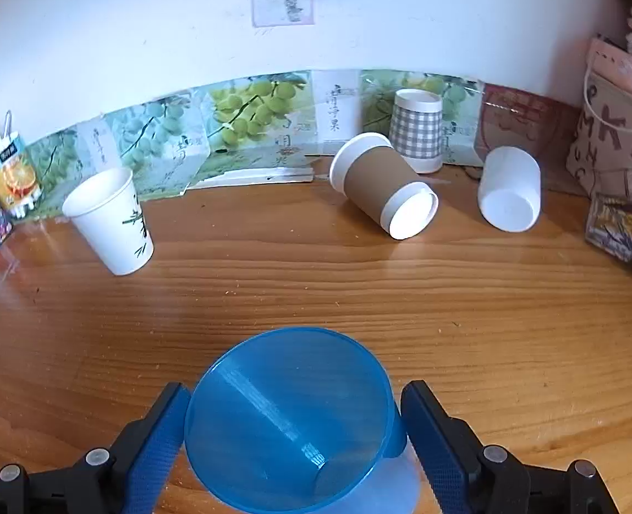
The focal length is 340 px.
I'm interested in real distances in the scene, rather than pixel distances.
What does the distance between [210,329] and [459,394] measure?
0.583 ft

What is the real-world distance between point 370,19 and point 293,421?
401mm

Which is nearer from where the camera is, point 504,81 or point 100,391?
point 100,391

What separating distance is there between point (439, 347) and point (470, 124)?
321 mm

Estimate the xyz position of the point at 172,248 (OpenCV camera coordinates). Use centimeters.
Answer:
(-13.8, -1.0, 30.8)

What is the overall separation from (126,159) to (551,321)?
574 mm

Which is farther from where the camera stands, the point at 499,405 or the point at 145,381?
the point at 145,381

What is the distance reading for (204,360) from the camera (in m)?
0.218

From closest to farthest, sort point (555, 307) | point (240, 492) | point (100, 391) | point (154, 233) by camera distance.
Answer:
point (240, 492)
point (100, 391)
point (555, 307)
point (154, 233)

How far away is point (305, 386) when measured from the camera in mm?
117

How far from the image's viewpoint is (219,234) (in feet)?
1.038

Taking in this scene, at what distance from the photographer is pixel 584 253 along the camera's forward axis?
10.65 inches

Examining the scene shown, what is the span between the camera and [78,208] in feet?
0.828

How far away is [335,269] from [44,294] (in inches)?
12.10

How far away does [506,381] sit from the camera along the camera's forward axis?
189mm

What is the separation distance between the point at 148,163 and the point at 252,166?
183 millimetres

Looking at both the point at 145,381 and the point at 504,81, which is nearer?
the point at 145,381

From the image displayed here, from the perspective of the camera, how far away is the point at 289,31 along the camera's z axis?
33.6cm

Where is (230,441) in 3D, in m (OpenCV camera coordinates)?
(-0.029, 0.062, 0.101)

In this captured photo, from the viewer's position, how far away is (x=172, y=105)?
15.65 inches

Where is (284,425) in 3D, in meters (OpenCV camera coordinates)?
(-0.012, 0.066, 0.122)

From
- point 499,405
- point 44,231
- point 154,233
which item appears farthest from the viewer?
point 44,231

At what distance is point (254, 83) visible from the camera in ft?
1.257
